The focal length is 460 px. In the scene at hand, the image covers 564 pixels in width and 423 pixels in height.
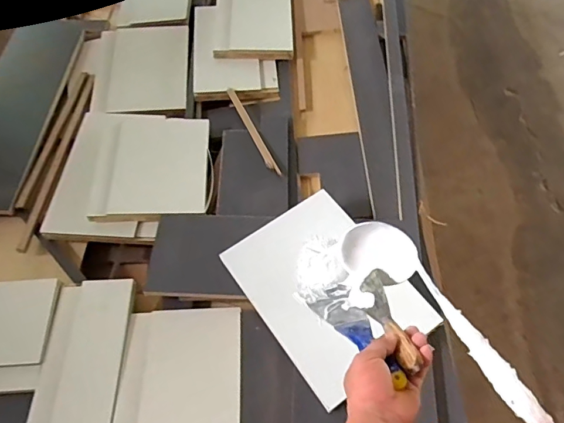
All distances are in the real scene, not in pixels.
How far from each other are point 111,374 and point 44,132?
740 mm

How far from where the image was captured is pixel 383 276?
27.04 inches

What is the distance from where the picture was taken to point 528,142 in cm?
172.6

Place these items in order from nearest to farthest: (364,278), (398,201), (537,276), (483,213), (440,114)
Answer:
(364,278) < (398,201) < (537,276) < (483,213) < (440,114)

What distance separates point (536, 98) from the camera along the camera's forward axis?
1895mm

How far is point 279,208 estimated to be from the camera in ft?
3.458

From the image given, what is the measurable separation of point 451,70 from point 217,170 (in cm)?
122.4

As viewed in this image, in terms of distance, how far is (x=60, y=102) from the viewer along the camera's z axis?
1.332 m

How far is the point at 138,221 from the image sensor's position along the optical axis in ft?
3.474

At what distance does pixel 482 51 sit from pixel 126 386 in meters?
1.830

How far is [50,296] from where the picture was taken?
0.950 meters

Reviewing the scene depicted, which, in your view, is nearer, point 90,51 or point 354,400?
point 354,400

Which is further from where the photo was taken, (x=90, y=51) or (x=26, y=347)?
(x=90, y=51)

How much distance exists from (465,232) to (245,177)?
0.895 m

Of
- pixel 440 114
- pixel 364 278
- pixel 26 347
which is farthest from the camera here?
pixel 440 114

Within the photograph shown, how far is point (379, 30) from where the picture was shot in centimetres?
134.6

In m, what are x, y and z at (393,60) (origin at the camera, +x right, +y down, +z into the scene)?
(0.302, -0.410, 1.257)

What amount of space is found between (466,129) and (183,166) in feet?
3.838

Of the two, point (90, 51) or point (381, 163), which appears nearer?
point (381, 163)

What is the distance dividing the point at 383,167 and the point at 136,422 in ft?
2.414

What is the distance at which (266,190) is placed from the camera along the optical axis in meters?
1.070

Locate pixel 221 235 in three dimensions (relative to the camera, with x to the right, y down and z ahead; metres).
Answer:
(-0.131, 0.053, 1.012)

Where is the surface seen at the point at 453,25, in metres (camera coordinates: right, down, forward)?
(0.788, -0.855, 2.133)
